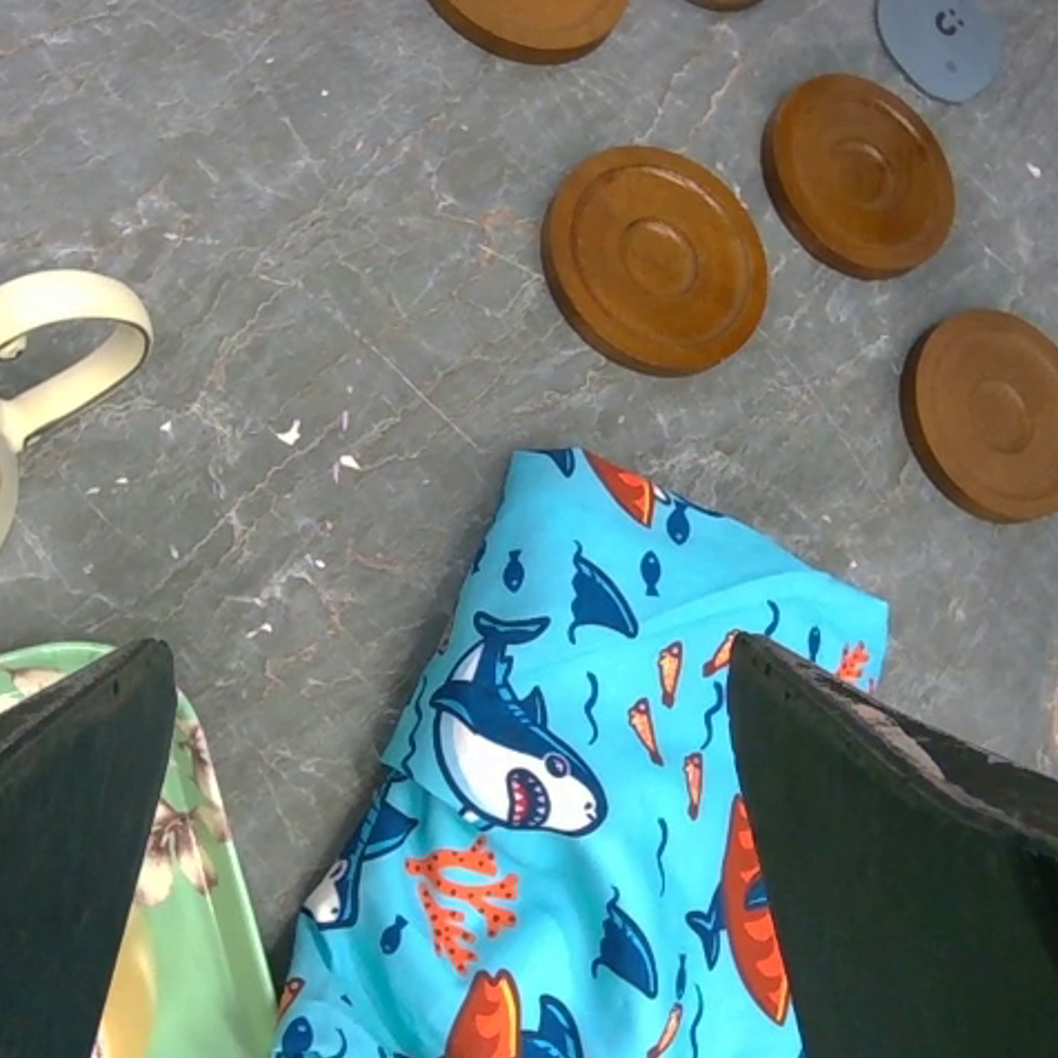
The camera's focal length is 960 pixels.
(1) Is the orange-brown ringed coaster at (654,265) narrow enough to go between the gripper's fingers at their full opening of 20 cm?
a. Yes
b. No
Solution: a
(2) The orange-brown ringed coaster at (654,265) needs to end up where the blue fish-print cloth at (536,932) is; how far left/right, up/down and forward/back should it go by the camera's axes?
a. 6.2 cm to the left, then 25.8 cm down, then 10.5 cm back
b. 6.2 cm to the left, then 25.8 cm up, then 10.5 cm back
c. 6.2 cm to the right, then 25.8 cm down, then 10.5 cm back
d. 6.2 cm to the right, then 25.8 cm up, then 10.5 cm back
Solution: a
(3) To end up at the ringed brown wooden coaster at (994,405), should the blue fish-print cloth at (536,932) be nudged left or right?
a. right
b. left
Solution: a
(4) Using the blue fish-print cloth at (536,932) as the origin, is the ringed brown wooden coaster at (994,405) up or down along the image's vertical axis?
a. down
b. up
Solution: b
